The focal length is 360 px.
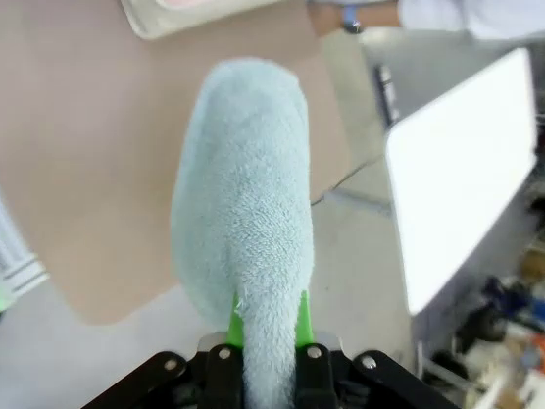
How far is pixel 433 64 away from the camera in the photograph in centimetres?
222.9

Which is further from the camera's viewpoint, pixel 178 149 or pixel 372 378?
pixel 178 149

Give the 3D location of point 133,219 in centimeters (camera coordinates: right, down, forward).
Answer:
(-21.1, 2.2, 51.3)

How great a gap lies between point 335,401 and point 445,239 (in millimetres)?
1101

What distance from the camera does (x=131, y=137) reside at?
1.592 ft

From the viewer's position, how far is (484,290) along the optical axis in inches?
128.77

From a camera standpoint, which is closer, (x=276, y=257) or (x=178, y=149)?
(x=276, y=257)

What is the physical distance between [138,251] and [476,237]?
1.185 meters

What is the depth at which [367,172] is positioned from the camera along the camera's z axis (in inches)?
81.33

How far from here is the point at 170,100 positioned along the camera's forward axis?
0.502 m

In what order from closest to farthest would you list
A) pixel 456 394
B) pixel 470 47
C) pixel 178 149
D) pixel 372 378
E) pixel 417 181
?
pixel 372 378 < pixel 178 149 < pixel 417 181 < pixel 470 47 < pixel 456 394

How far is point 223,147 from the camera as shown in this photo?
0.176 metres

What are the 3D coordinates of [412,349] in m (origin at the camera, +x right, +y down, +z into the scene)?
(1.323, 1.372, 2.995)

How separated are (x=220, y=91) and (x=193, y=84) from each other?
338mm

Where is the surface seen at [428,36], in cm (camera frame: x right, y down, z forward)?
(110.2, -118.7, 215.1)

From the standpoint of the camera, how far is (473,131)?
39.90 inches

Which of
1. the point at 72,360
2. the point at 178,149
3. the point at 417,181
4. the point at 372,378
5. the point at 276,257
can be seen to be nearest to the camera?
the point at 372,378

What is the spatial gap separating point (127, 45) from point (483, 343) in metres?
4.125

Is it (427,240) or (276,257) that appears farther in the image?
(427,240)

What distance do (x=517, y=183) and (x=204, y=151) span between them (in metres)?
1.634

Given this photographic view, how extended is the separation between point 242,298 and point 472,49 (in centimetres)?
323.3

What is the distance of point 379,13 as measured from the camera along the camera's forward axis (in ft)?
1.995

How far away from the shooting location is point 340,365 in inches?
3.85
